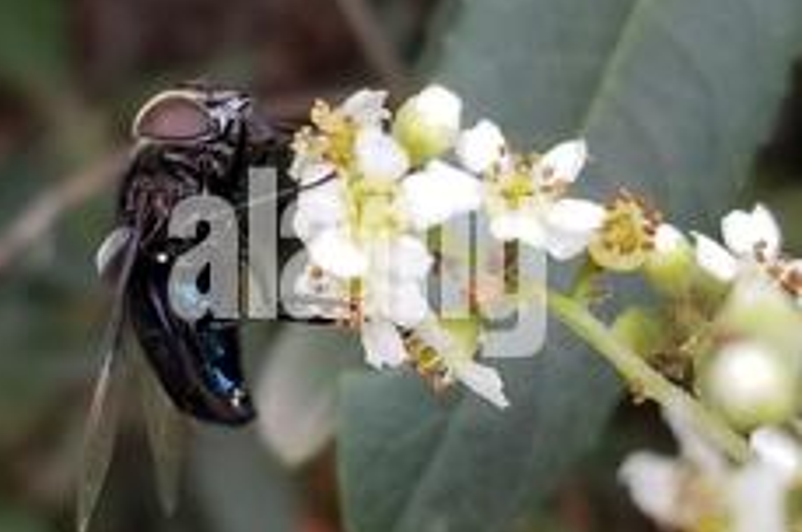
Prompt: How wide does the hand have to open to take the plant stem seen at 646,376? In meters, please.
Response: ~0.001 m

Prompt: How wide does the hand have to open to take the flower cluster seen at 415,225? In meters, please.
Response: ~0.013 m

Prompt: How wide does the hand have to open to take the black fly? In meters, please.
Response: ~0.007 m

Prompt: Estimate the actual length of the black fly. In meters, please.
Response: ~0.023 m

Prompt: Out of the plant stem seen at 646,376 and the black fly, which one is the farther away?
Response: the black fly

